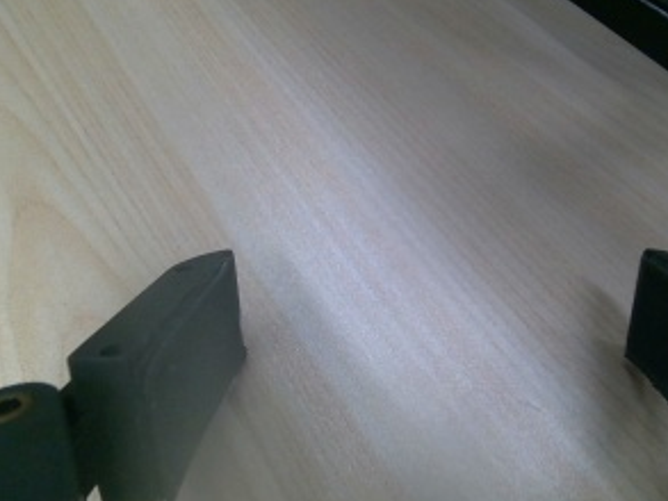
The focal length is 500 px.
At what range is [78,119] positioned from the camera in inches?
5.65

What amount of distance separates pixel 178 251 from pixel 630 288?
10.2cm

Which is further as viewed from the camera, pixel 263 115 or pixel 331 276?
pixel 263 115

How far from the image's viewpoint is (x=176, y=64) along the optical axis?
0.493ft

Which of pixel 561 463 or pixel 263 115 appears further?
pixel 263 115

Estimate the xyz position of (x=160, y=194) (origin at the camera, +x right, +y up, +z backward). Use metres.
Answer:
(-0.042, 0.014, -0.128)

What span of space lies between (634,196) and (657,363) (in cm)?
5.1

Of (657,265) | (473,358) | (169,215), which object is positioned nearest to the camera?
(657,265)

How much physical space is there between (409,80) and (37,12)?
0.402ft

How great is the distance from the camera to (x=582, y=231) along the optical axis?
4.30 inches

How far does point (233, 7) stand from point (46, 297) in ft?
0.338

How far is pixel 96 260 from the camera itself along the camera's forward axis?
0.120m

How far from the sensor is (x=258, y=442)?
0.316 feet

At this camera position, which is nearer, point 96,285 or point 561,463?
point 561,463

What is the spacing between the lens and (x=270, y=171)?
0.128m

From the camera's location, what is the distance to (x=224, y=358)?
0.276 feet

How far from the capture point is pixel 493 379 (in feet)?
0.315

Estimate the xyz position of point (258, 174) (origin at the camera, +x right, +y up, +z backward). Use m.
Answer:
(-0.018, 0.019, -0.128)

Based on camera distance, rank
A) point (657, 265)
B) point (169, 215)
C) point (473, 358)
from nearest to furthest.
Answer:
point (657, 265)
point (473, 358)
point (169, 215)

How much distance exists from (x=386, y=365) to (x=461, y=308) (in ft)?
0.066

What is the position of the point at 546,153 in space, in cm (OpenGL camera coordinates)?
(5.4, 2.5, -12.1)

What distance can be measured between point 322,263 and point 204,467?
0.047 metres

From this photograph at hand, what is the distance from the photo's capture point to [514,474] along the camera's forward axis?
0.088m
